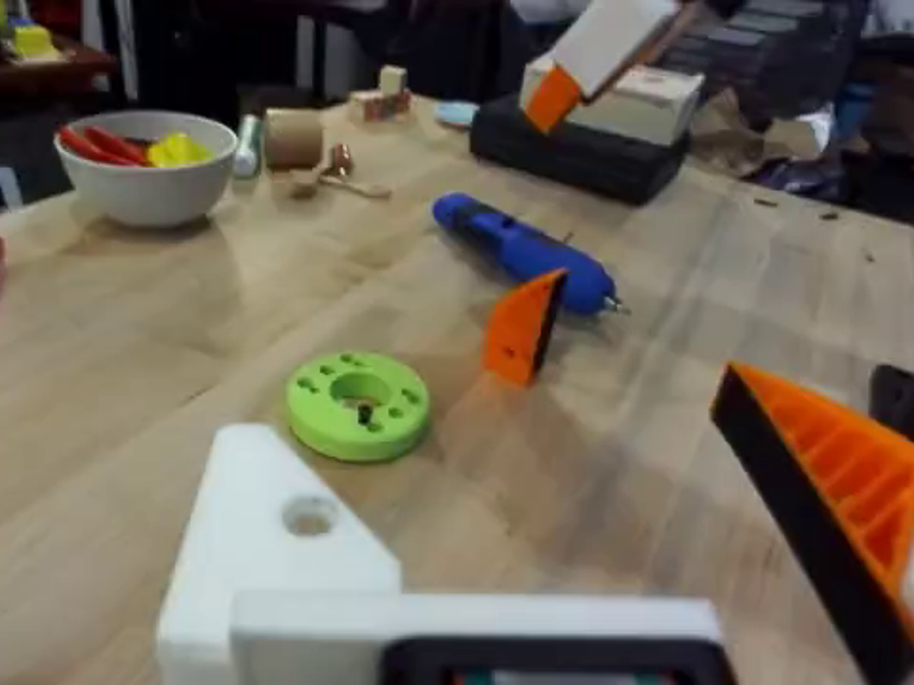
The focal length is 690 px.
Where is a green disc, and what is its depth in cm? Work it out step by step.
Pixel: (355, 392)
Opposite edges: (288, 407), (427, 407)
Span in pixels = 427 - 288 = 139 px
Physical span: about 8.3 cm
Depth = focal length * physical span / span in pixels = 690 * 8.3 / 139 = 41.2 cm
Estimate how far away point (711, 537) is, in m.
0.383
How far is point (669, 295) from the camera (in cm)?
61.2
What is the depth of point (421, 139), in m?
0.906
